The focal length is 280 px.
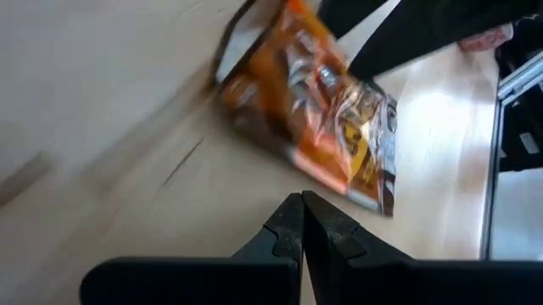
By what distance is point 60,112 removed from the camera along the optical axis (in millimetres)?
70

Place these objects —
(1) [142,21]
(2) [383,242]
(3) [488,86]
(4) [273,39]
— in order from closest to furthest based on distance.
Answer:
(2) [383,242], (1) [142,21], (4) [273,39], (3) [488,86]

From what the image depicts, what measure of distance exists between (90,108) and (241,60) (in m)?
0.055

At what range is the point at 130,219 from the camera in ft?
0.250

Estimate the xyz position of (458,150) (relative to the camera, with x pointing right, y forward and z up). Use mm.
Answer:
(151, 222, 4)

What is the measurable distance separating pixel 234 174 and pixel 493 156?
289 mm

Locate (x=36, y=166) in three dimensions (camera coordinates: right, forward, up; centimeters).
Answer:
(-5.8, 6.6, -0.3)

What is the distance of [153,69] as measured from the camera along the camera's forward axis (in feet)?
0.284

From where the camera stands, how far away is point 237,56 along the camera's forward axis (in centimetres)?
10.7

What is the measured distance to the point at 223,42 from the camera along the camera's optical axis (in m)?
0.105

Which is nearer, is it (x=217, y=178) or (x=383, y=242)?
(x=383, y=242)

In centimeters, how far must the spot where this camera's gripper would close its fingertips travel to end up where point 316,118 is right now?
3.6

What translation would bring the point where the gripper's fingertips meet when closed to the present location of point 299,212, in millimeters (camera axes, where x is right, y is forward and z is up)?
(-2, -27, 2)

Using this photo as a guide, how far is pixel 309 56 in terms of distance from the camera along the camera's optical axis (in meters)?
0.117

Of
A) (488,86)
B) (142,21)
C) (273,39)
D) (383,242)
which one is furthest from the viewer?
(488,86)

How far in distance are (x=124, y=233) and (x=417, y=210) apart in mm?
159

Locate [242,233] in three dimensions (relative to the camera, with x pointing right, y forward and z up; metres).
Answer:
(-0.011, 0.095, -0.027)

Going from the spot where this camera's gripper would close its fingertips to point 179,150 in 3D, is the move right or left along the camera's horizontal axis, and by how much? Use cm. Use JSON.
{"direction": "left", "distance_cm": 4.0}

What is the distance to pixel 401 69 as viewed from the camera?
7.51 inches

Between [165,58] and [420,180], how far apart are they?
164mm

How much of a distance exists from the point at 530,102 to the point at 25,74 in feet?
1.891

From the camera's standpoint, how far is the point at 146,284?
0.036 metres

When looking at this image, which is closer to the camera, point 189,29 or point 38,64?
point 38,64

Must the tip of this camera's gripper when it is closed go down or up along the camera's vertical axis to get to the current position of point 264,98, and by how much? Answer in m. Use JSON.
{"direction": "up", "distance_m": 0.040}

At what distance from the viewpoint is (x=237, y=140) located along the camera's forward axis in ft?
0.332

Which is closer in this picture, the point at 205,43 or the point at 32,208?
the point at 32,208

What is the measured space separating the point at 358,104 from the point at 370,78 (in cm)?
1.4
